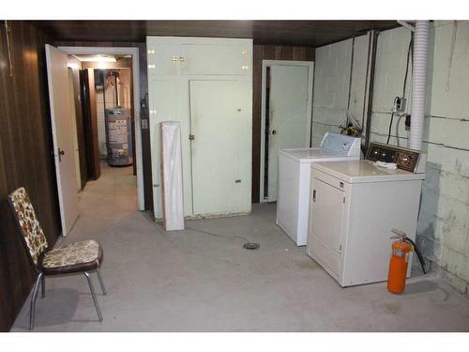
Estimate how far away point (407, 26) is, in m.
3.16
